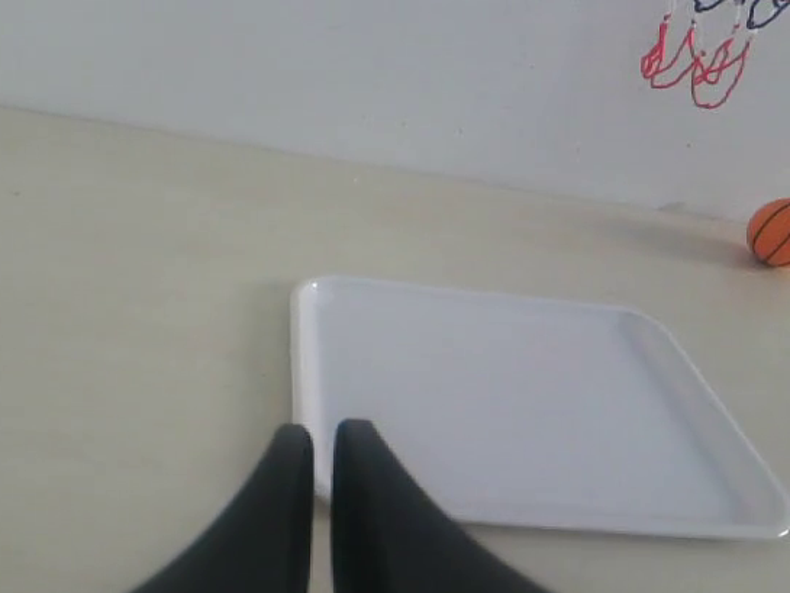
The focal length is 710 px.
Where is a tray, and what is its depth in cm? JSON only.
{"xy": [308, 341], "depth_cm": 43.0}
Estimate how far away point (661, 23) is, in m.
0.590
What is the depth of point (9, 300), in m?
0.420
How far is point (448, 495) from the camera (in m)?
0.352
